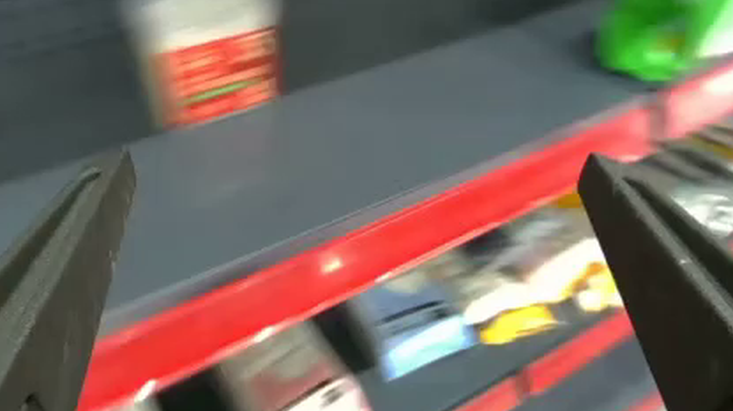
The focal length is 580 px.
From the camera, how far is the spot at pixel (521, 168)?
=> 381 millimetres.
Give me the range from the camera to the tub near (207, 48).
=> 355 millimetres.
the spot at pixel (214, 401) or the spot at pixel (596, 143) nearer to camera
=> The spot at pixel (596, 143).
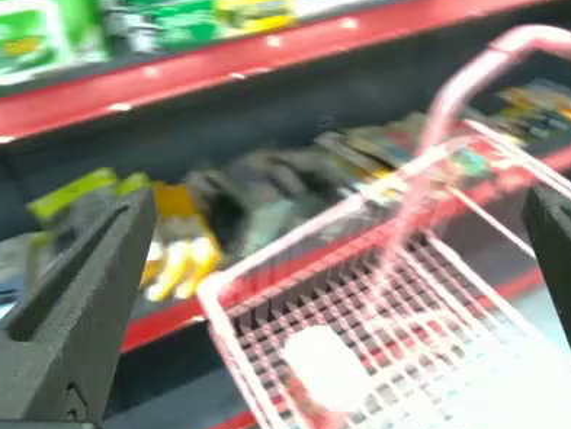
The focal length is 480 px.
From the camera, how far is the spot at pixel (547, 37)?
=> 646 millimetres.
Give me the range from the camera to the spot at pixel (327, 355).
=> 572 millimetres.
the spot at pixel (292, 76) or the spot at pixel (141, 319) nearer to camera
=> The spot at pixel (141, 319).
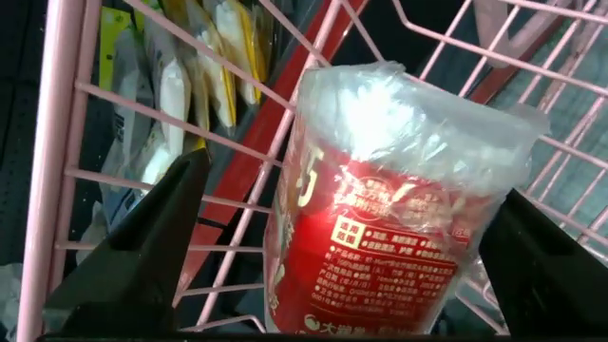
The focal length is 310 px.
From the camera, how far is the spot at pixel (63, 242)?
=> 120 millimetres.
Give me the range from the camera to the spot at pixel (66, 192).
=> 114 millimetres.
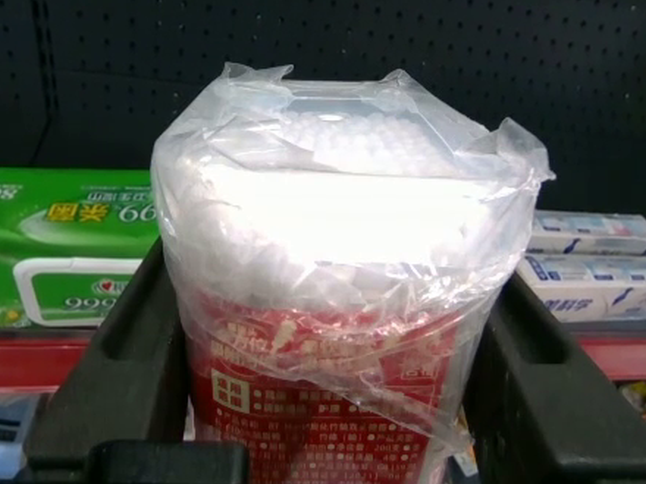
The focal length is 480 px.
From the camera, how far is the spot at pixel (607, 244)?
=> 446 millimetres.
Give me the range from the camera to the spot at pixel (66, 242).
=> 222 millimetres.
